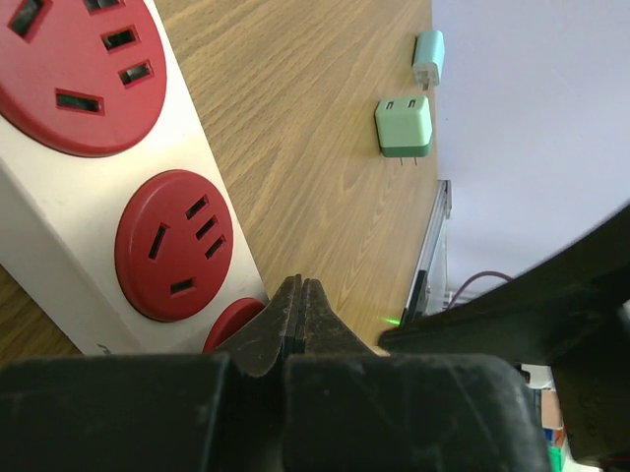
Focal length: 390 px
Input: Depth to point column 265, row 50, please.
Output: 6.6 inches
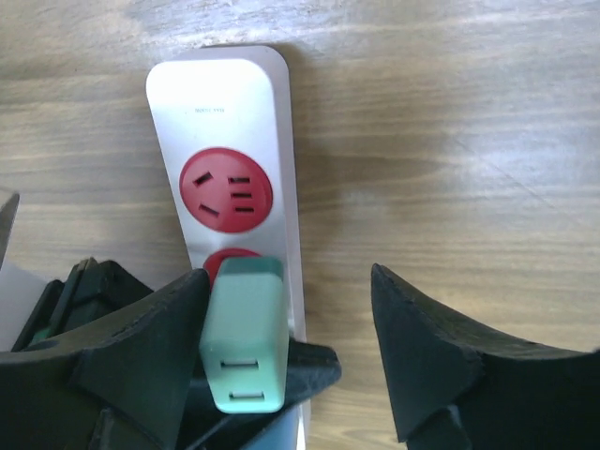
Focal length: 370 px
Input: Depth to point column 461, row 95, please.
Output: 5.2 inches
